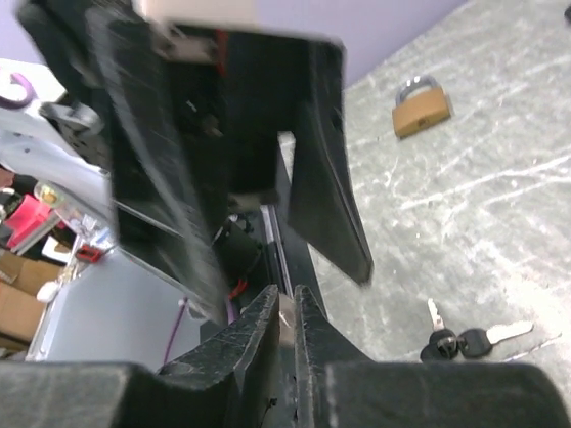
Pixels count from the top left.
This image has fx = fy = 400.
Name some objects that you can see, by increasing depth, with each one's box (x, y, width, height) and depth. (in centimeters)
black key: [458, 328, 35, 31]; 30.5 cm
brass padlock: [392, 76, 59, 62]; 49.0 cm
bright pink object: [4, 195, 47, 54]; 120.6 cm

